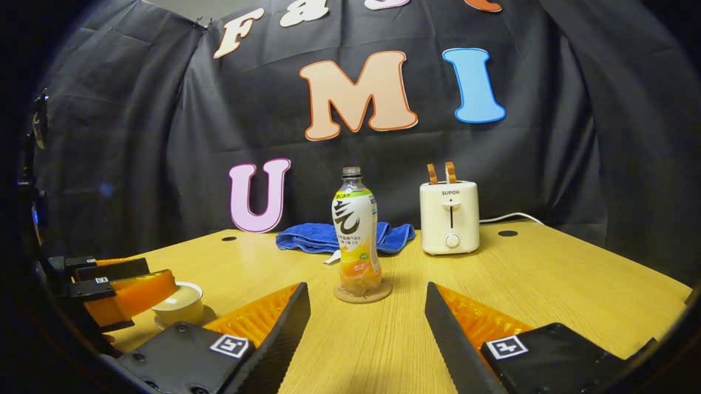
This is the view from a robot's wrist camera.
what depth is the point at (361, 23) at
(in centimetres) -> Approximately 64.7 cm.
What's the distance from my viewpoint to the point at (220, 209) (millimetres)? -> Approximately 910 mm.
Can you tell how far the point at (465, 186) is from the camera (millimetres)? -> Approximately 435 mm.
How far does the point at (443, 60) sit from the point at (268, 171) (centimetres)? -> Approximately 76.7 cm.
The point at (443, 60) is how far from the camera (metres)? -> Approximately 0.606 m.
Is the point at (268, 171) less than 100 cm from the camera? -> Yes.
